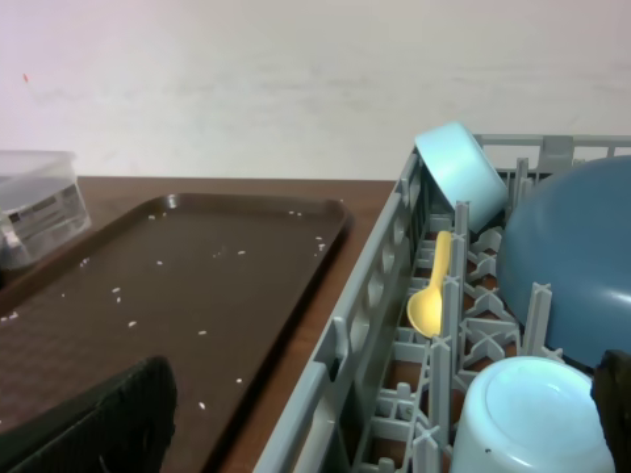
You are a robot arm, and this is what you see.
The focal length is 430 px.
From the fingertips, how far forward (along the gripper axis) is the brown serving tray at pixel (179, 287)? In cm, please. Around 29.3 centimetres
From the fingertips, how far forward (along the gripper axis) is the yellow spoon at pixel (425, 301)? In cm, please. Around 21.1 centimetres
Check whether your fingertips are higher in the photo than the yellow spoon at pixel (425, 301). No
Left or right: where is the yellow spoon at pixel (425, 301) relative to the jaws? Right
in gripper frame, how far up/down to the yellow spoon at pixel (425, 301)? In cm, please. Down 11.5 centimetres
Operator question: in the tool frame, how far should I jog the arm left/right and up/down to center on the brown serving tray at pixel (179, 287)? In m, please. Left 0.199 metres, down 0.154 metres
